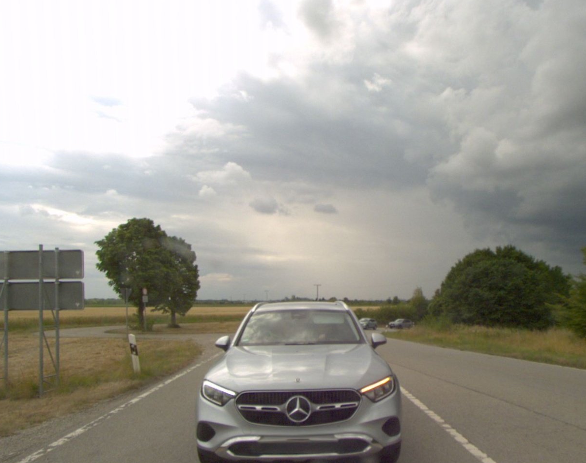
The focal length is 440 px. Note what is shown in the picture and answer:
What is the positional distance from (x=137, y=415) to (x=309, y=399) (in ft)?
14.9

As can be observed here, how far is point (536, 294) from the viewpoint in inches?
1292

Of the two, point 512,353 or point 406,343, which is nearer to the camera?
point 512,353

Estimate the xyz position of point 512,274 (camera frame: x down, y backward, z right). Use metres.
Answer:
(3.43, -33.85, 17.63)

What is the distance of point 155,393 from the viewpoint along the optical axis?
8501mm

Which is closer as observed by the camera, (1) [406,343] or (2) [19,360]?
(2) [19,360]

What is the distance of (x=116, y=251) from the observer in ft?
105

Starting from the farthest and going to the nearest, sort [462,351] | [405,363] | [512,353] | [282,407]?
[462,351], [512,353], [405,363], [282,407]

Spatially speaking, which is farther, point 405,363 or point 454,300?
point 454,300

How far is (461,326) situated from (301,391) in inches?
1280

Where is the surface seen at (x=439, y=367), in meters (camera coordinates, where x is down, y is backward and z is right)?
(3.83, -11.70, 4.17)

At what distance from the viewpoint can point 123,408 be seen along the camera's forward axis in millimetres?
7518

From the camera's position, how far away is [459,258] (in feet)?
156

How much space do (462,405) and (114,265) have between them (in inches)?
1163

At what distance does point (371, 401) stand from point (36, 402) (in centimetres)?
826

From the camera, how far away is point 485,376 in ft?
33.3

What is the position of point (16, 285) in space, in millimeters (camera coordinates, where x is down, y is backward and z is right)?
(1169, -9489, -5614)

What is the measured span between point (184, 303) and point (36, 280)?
31719 millimetres

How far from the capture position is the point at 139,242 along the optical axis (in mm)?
33353

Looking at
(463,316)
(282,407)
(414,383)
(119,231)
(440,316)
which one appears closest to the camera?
(282,407)

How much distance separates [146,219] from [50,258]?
25.2 metres

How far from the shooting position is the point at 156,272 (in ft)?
107

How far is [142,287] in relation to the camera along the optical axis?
3218 centimetres
